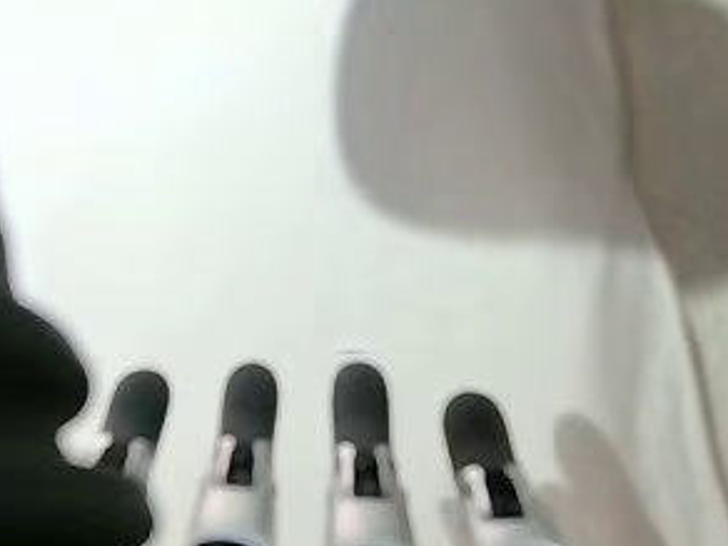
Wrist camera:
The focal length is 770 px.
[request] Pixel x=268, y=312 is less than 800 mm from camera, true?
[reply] yes
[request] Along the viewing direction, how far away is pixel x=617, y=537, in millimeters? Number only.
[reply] 299
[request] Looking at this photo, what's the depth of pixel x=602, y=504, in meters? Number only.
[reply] 0.299
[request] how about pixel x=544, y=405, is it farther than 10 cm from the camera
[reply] yes
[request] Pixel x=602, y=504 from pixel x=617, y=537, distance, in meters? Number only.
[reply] 0.013
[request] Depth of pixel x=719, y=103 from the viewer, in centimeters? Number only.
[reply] 33.4
